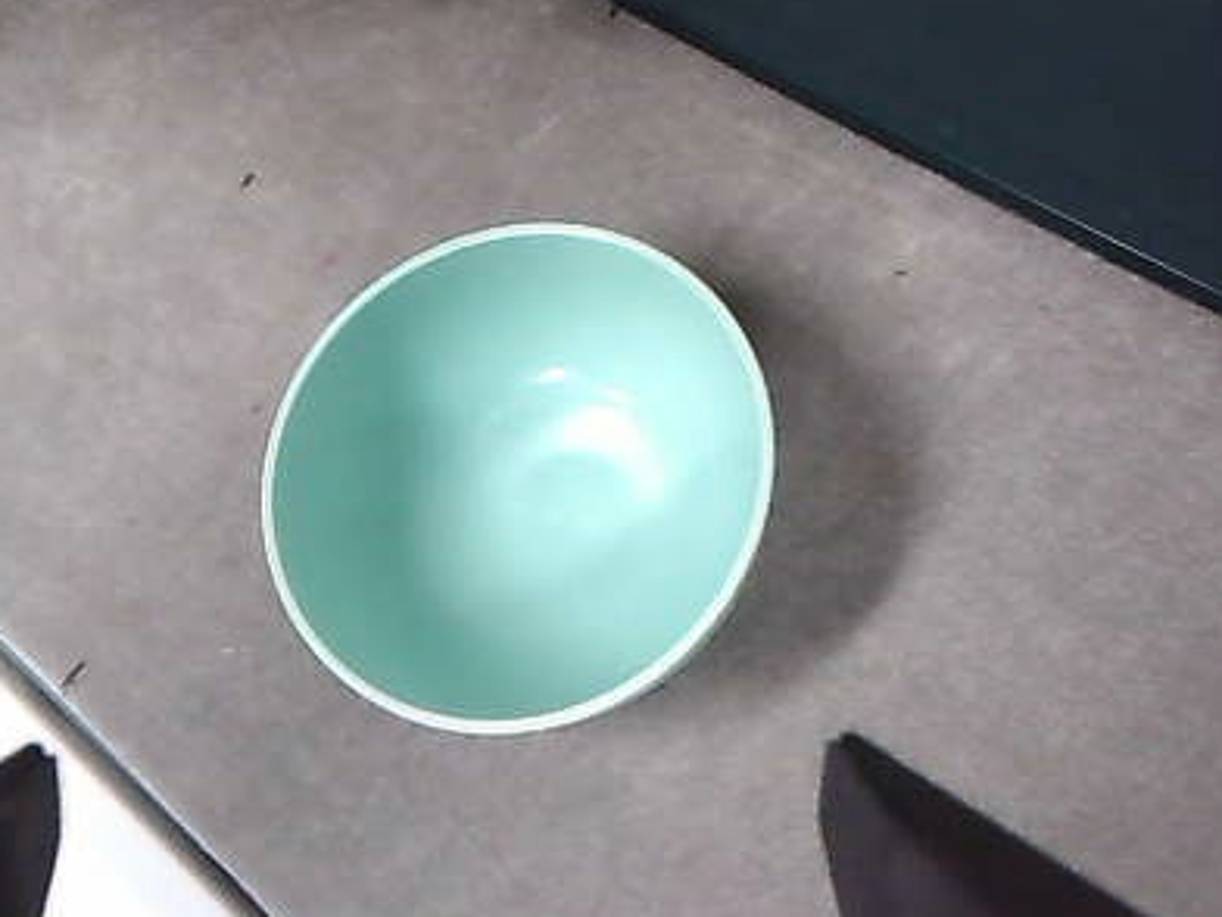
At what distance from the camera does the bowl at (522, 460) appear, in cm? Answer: I'd say 37 centimeters.
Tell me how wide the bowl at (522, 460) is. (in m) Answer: Close to 0.12 meters.
